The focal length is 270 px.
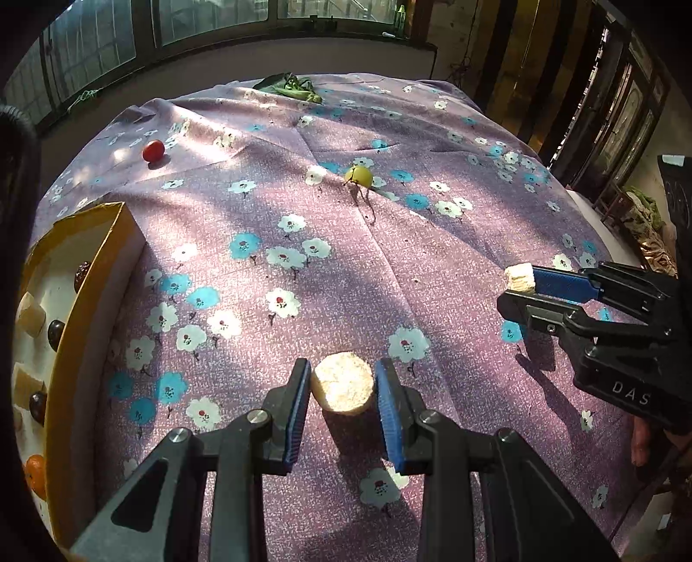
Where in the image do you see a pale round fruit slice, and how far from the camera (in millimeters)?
[343,383], 108 millimeters

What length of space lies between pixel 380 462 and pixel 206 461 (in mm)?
88

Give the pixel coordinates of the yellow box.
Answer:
(93,277)

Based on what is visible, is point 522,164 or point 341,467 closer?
point 341,467

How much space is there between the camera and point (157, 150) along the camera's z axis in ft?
0.786

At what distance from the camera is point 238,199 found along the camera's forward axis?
20.5cm

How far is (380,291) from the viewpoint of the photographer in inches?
6.62

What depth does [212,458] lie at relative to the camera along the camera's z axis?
6.1cm

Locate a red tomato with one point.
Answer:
(152, 150)

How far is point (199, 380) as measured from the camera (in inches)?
5.08

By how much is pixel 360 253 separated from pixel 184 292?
0.124 metres

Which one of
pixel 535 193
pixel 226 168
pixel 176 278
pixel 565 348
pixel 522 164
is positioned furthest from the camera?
pixel 522 164

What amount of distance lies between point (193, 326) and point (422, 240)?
0.165 metres

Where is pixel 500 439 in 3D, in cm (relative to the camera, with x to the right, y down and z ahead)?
(4.7, 4.2, 6.1)

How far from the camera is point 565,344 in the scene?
9.2cm

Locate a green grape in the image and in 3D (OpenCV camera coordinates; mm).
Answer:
(358, 176), at (14, -100, 204)

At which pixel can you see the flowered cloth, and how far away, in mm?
(433, 260), 180 mm

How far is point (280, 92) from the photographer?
13.58 inches

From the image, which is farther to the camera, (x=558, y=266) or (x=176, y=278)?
(x=558, y=266)

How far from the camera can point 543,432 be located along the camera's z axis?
12.0cm

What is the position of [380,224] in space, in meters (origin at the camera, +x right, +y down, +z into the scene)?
(0.029, -0.056, 0.196)

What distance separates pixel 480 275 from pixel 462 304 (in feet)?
0.093
